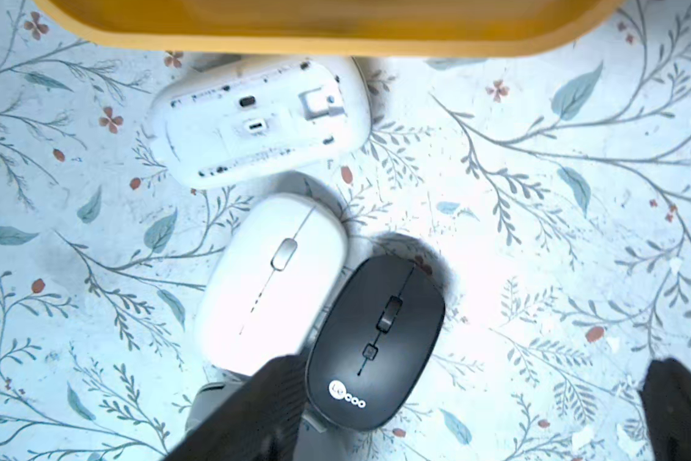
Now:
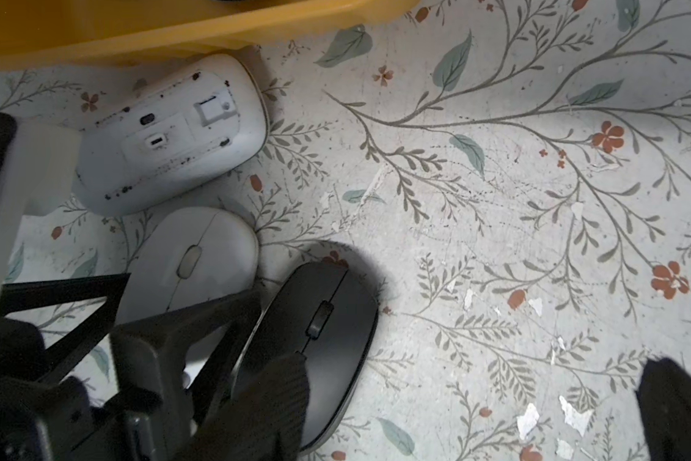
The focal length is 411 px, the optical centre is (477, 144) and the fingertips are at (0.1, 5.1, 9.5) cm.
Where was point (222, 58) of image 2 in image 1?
[334, 50]
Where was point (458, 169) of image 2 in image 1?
[561, 202]
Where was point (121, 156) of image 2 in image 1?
[218, 136]
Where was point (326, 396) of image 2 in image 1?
[393, 382]
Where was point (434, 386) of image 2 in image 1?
[499, 393]
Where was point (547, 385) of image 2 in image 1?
[607, 413]
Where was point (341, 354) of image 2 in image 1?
[409, 349]
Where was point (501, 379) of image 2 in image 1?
[565, 399]
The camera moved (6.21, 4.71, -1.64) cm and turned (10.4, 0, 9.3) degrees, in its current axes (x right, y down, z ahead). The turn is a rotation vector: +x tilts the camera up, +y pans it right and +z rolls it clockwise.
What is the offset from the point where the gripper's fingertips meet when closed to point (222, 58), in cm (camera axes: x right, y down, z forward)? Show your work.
In image 1: (334, 50)
Lens distortion: small
Corrected for the turn = (334, 50) rotated by (-10.4, 0, -9.3) degrees = (330, 150)
Disparity in x = 330 - 222 = 108 px
Pixels from centre = 330 - 477 = -147 px
Depth = (focal length * move right - pixels from centre * move ahead) / disparity = (411 * 6.21 - (-147) * (-1.64)) / 108 = (2552.31 - 241.08) / 108 = 2311.23 / 108 = 21.4 cm
Right of the camera ~ -13.2 cm
Down from the camera ~ -4.2 cm
Offset = (right, down, depth) - fingertips = (-13.2, -4.2, 21.4) - (0.1, 5.1, 9.5) = (-13.3, -9.3, 11.9) cm
Between the fingers? no
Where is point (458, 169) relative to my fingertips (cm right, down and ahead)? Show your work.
In image 1: (561, 202)
Lens distortion: small
Corrected for the turn = (561, 202) rotated by (-10.4, 0, -9.3) degrees = (579, 265)
Disparity in x = 579 - 458 = 121 px
Pixels from centre = 579 - 477 = 102 px
Depth = (focal length * move right - pixels from centre * move ahead) / disparity = (411 * 6.21 - 102 * (-1.64)) / 121 = (2552.31 - (-167.28)) / 121 = 2719.59 / 121 = 22.5 cm
Right of the camera = (x - centre x) * depth / focal length = (458 - 477) * 22.5 / 411 = -1.0 cm
Down from the camera = (y - centre y) * depth / focal length = (169 - 144) * 22.5 / 411 = 1.4 cm
Offset = (right, down, depth) - fingertips = (-1.0, 1.4, 22.5) - (0.1, 5.1, 9.5) = (-1.1, -3.7, 13.0) cm
Between the fingers? no
